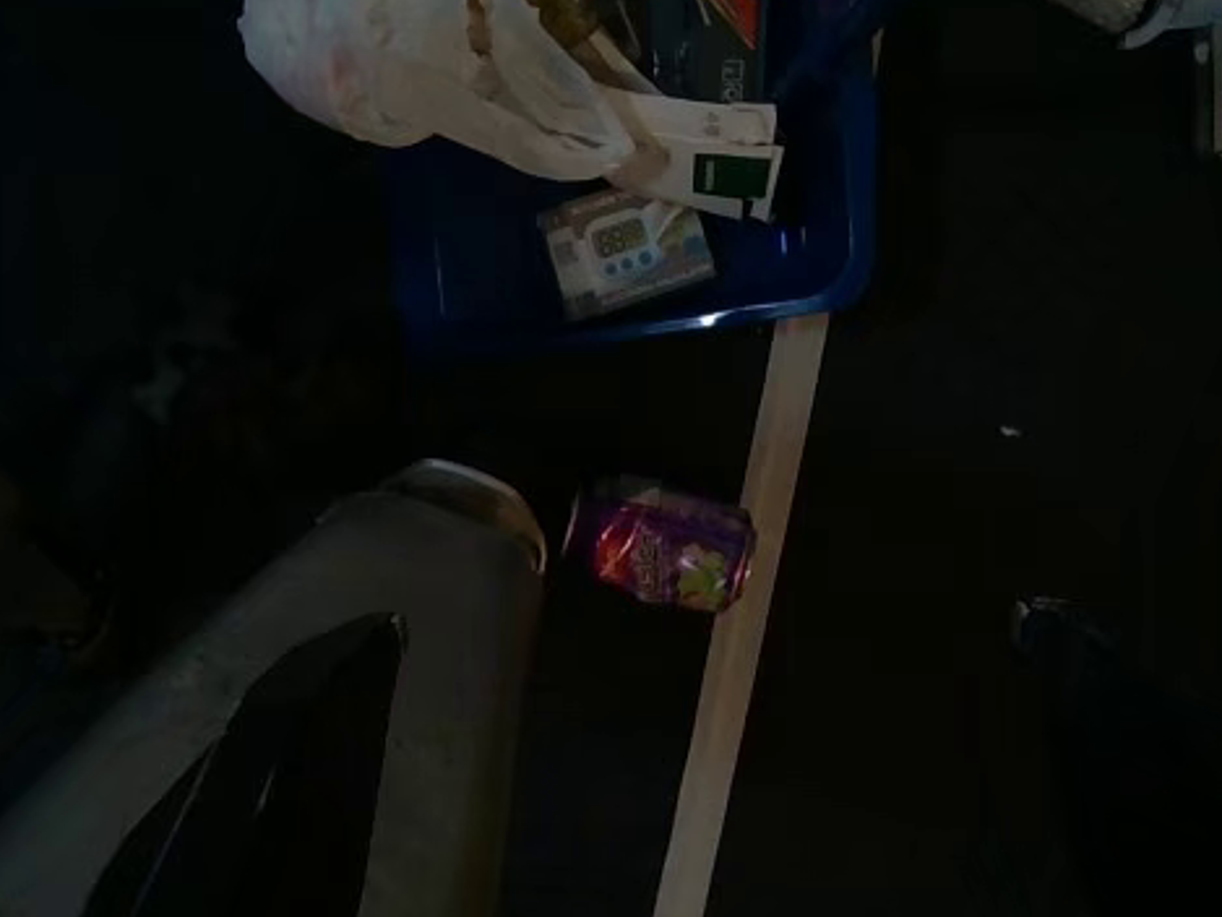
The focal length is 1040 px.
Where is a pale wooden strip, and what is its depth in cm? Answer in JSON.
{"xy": [795, 342], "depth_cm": 62.1}
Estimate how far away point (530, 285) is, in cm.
61.7
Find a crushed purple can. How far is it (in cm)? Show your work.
Position in the image: (668, 545)
Endpoints: (571, 518), (745, 570)
Size in the image = sqrt((745 - 571)**2 + (570 - 518)**2) = 182 px
Physical size ~ 10.3 cm
Distance = focal length * physical size / size in the image = 1040 * 10.3 / 182 = 58.9 cm
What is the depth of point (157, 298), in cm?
64.4
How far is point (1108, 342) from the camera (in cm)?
61.7
